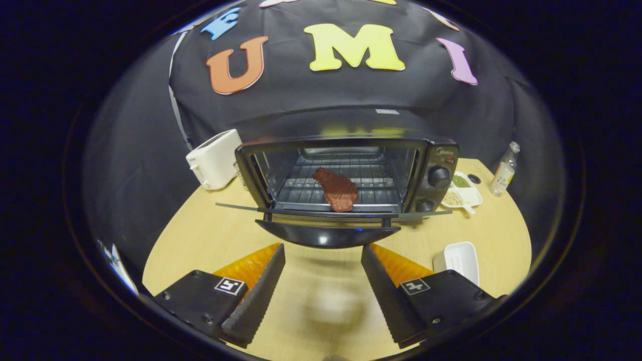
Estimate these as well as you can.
[request] Need to know the nearer one: the black toaster oven seen at <436, 165> or the round table seen at <200, 240>.
[reply] Looking at the black toaster oven seen at <436, 165> and the round table seen at <200, 240>, the camera sits closer to the black toaster oven.
[request] Which one is more distant from the lens: the white toaster seen at <215, 158> or point <371, 269>?
[reply] Between the white toaster seen at <215, 158> and point <371, 269>, the object deeper in the scene is the white toaster seen at <215, 158>.
[request] Camera-wise, point <457, 181> or point <435, 172>, which is closer?
[reply] Of point <457, 181> and point <435, 172>, nearest the camera position is point <435, 172>.
[request] Between point <288, 283> and point <433, 157>, which is nearer the lens?
[reply] Of the two, point <433, 157> and point <288, 283>, the one nearest the camera is point <433, 157>.
[request] Quick one: point <301, 92> or point <282, 156>, which is farther out from the camera?
[reply] Comparing how far point <282, 156> and point <301, 92> are from the camera, the farther is point <301, 92>.
